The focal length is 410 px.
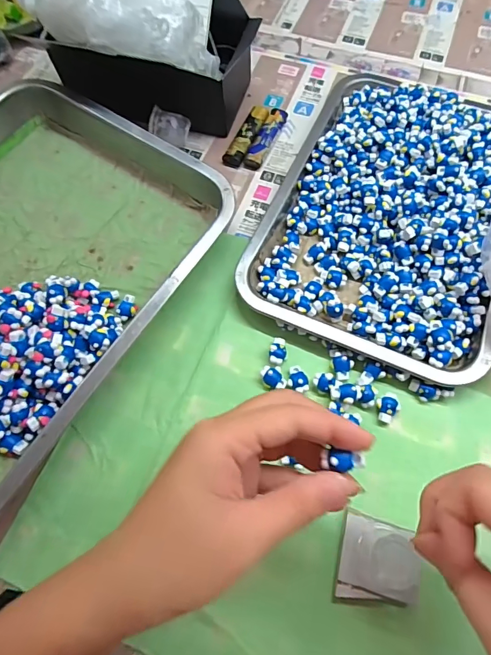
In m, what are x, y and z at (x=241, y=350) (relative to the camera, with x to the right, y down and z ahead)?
(-0.003, 0.018, 0.341)

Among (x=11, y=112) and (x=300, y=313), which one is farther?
(x=11, y=112)

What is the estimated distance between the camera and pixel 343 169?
1.233ft

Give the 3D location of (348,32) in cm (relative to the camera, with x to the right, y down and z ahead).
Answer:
(12.9, -37.0, 48.9)

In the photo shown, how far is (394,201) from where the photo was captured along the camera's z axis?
0.365m

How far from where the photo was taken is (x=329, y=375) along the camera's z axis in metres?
0.318

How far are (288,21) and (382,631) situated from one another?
624 mm

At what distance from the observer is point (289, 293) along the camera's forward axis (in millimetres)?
341

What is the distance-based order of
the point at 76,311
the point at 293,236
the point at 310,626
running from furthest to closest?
1. the point at 293,236
2. the point at 76,311
3. the point at 310,626

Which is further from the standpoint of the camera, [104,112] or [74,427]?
[104,112]

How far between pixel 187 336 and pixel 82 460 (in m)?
0.118

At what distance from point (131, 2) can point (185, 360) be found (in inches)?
12.40

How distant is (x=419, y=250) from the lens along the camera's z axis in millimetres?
339

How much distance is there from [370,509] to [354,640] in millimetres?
73

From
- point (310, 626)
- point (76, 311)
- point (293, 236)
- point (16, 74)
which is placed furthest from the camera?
point (16, 74)

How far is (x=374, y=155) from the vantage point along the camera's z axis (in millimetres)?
373

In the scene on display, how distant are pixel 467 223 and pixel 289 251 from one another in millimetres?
149

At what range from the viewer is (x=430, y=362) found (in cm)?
31.0

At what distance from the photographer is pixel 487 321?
321mm

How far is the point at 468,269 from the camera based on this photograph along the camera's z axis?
0.328 m

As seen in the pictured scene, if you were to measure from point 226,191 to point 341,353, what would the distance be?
169 millimetres

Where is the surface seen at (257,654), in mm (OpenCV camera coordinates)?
(7, 196, 266)

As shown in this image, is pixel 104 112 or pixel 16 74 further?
pixel 16 74
